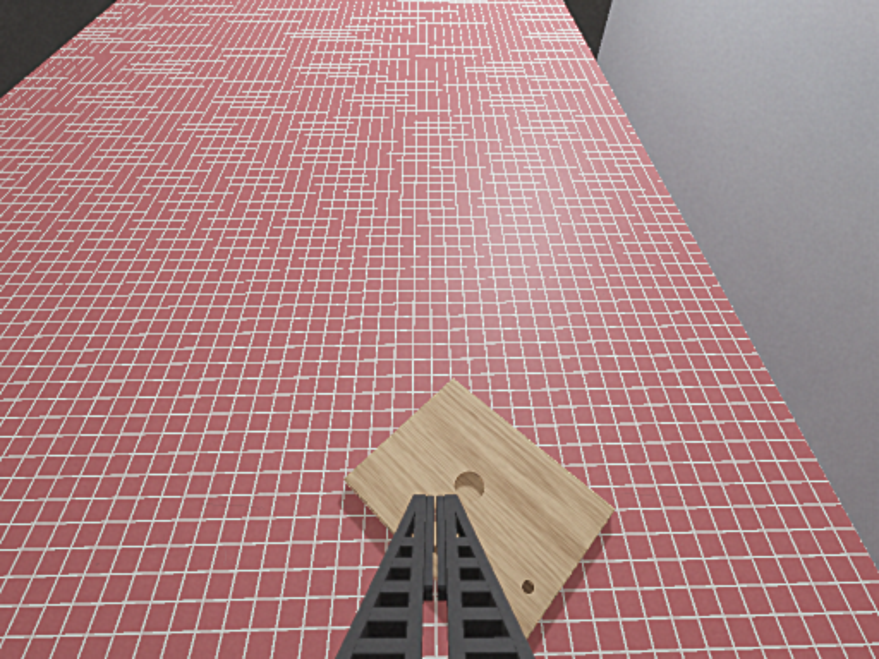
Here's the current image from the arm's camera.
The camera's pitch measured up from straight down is 37 degrees.
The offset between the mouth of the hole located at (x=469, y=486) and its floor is 0.5 centimetres.
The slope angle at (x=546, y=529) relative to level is 0 degrees.
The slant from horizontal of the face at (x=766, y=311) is 90 degrees.
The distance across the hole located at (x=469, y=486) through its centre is 1.6 centimetres.
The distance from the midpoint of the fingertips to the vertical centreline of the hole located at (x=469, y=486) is 4.3 centimetres.
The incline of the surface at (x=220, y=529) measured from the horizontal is 0 degrees.
